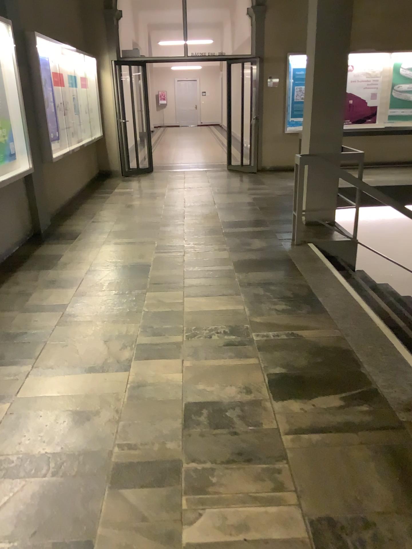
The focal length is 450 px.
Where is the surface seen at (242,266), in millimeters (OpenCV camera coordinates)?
(345, -24, 4195)

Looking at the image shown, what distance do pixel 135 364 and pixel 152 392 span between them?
0.99 ft

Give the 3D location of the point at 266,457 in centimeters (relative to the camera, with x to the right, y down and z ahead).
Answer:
(26, 81, 196)

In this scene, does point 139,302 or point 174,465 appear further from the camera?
point 139,302

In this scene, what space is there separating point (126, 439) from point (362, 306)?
2.08 metres

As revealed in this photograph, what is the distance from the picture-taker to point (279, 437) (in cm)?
207

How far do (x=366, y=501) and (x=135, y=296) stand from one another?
2300 mm

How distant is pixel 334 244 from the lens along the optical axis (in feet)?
15.5

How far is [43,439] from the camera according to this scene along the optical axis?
82.1 inches

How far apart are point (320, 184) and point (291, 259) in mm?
954

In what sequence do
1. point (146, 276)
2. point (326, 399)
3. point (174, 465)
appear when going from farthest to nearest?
point (146, 276), point (326, 399), point (174, 465)

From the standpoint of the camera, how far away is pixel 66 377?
256 cm

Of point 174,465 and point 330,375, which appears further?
point 330,375

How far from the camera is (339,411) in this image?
2.23m

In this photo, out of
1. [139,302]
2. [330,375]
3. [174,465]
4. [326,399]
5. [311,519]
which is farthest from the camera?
[139,302]

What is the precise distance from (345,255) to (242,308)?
73.1 inches

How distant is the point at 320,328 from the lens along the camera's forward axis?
121 inches

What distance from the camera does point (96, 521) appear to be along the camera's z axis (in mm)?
1674

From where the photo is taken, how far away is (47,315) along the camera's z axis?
3.32m

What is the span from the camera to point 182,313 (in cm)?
330

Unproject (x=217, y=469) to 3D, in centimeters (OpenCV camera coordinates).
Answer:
(5, 84, 189)

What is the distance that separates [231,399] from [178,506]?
71 centimetres

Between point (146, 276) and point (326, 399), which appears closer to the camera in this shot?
point (326, 399)
